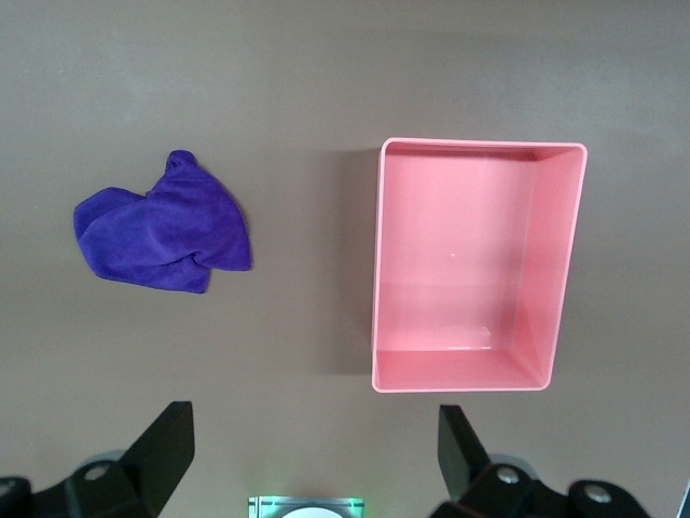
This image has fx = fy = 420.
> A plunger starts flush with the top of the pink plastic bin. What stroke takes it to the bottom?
92 millimeters.
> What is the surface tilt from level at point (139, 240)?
19 deg.
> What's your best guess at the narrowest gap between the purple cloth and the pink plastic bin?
169 millimeters.
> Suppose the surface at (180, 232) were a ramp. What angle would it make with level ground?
4 deg.
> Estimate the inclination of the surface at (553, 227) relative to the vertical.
1 deg.
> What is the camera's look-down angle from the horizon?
75 deg.
